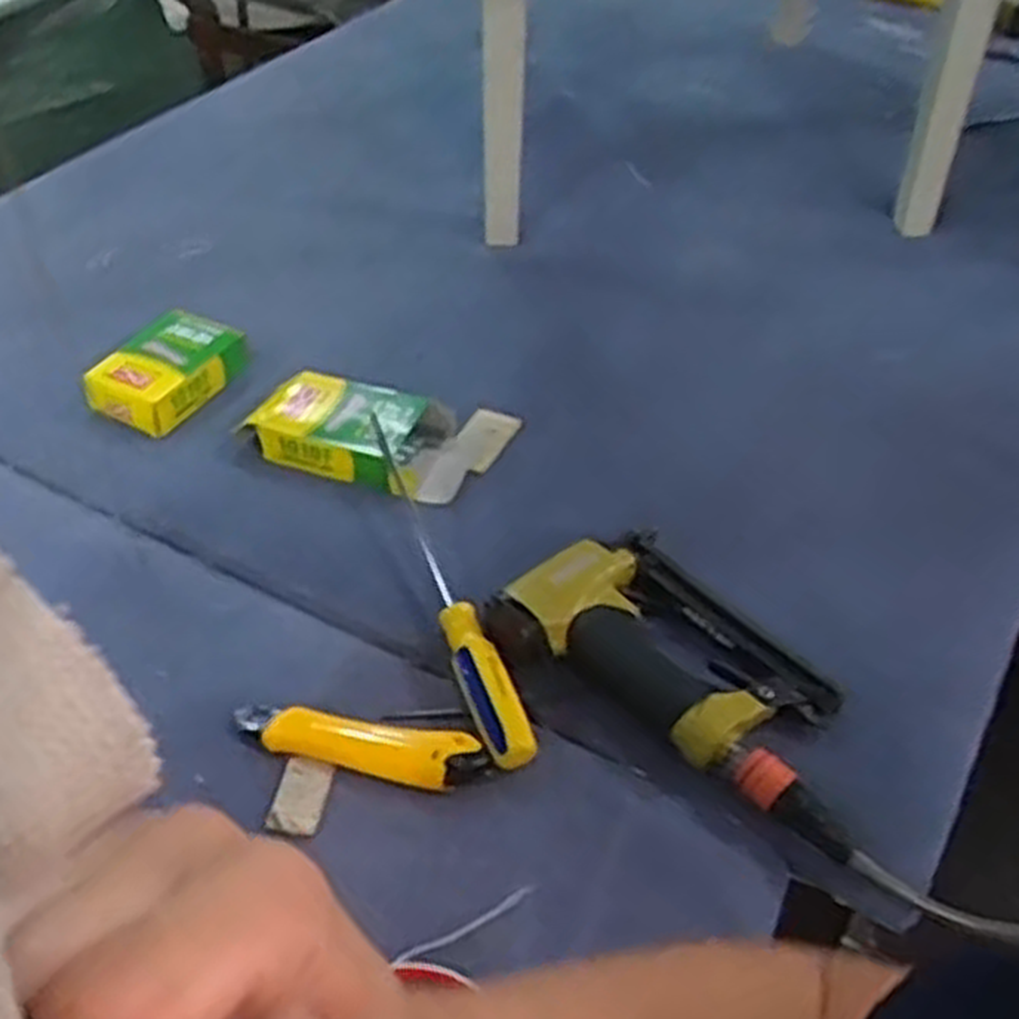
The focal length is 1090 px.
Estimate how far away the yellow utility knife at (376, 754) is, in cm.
66.3
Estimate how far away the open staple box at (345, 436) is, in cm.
84.0
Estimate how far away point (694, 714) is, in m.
0.64
